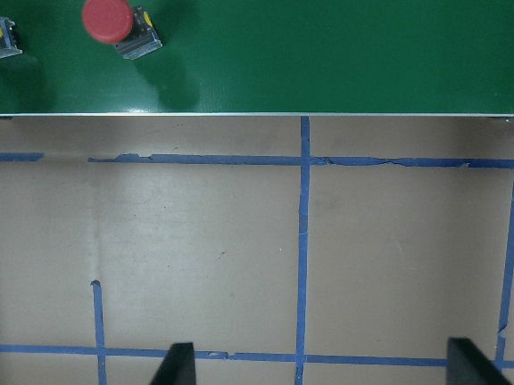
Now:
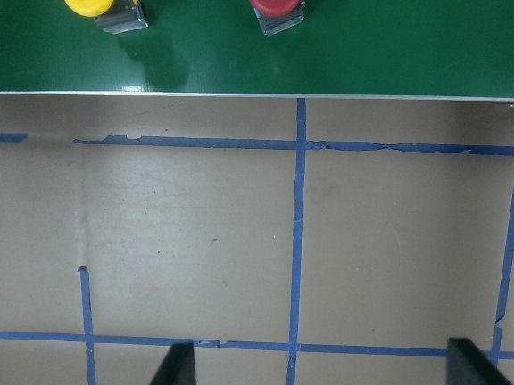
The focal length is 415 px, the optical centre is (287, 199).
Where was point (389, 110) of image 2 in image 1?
[390, 126]
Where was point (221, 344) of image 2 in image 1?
[230, 356]
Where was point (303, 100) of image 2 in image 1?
[307, 118]
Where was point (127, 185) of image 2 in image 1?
[138, 201]
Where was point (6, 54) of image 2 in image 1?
[27, 78]
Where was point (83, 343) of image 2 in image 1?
[95, 356]
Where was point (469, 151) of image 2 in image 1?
[468, 165]
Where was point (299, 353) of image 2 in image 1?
[306, 364]
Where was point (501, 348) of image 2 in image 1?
[505, 358]
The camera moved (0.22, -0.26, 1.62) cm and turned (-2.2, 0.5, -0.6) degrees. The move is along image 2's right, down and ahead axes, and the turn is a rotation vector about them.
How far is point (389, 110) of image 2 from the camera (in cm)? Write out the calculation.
In image 1: (390, 126)
Lens distortion: small
Corrected for the turn = (390, 126) rotated by (2.2, -0.5, 0.6) degrees = (388, 111)
Shift in x = 388 - 389 = -1 px, too small to triangulate
Depth by eye: about 44.1 cm
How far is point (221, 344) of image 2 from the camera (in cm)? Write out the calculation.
In image 1: (230, 356)
Lens distortion: small
Corrected for the turn = (230, 356) rotated by (2.2, -0.5, 0.6) degrees = (226, 338)
Shift in y = 338 - 344 = -6 px, too small to triangulate
Depth by eye: about 49.7 cm
